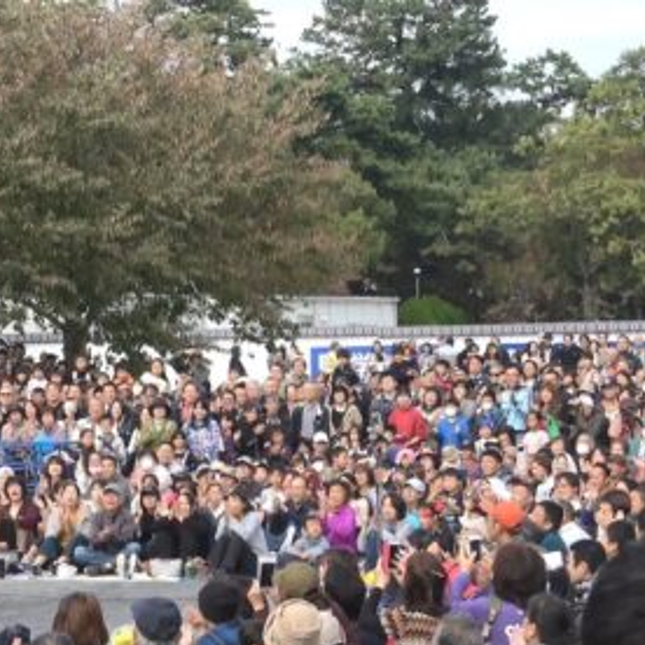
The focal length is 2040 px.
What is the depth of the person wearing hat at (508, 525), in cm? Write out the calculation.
Endpoints: (502, 500), (502, 543)
Physical span ≈ 29.1 cm
Apparent span = 543 − 500 = 43 px
Depth = focal length × physical span ÷ apparent span = 2040 × 29.1 ÷ 43 = 1380.6 cm
